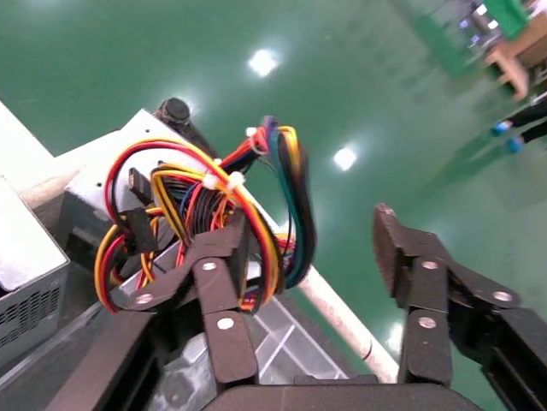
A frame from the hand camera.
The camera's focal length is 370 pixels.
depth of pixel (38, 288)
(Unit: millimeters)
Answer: ~215 mm
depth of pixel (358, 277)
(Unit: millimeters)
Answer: ~1815 mm
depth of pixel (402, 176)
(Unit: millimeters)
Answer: ~2384 mm
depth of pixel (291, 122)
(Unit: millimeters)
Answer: ~2012 mm
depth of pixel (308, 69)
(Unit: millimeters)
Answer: ~2312 mm
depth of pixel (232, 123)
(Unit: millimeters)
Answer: ~1767 mm
